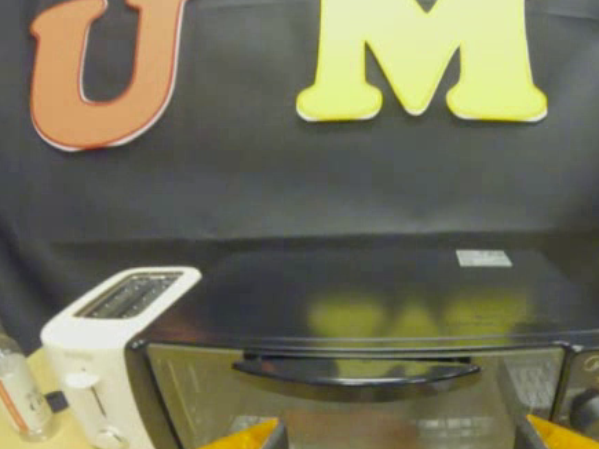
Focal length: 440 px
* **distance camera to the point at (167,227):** 0.639 metres
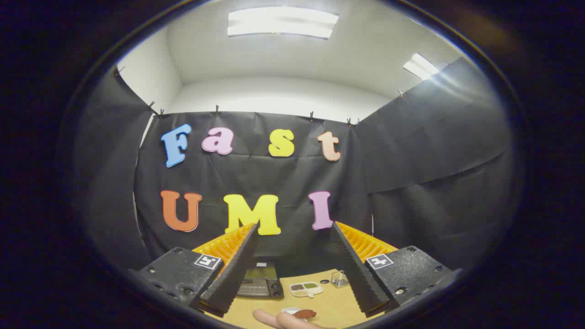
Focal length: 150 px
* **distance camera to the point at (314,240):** 0.855 metres
